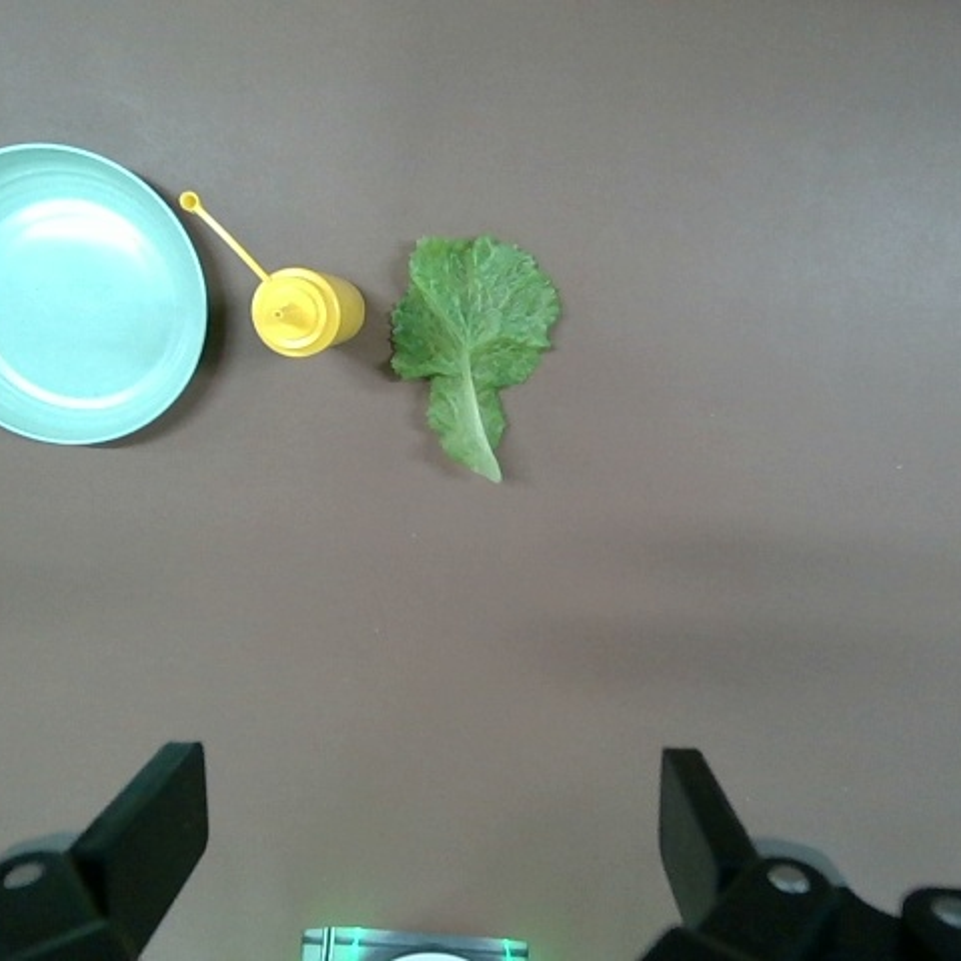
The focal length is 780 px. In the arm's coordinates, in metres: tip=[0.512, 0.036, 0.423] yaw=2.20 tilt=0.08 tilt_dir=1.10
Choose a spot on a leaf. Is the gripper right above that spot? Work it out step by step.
Leaf: pixel (475, 315)
Spot straight below the gripper: (451, 459)
Offset right in the picture ≈ 0.018 m
Offset up in the picture ≈ 0.105 m
Picture right, in the arm's axes = (cos(yaw), sin(yaw)) = (cos(2.20), sin(2.20)) = (-0.589, 0.808)
Picture up, in the arm's axes = (-sin(yaw), cos(yaw)) = (-0.808, -0.589)
Move = offset right * picture right + offset up * picture up = 0.018 * (-0.589, 0.808) + 0.105 * (-0.808, -0.589) = (-0.095, -0.047) m
New position = tip + move = (0.512, 0.036) + (-0.095, -0.047) = (0.417, -0.011) m
Distance to move = sqrt((-0.095)^2 + (-0.047)^2) = 0.106 m
Lined up (within 0.02 m)? 0.106 >= 0.02, so no
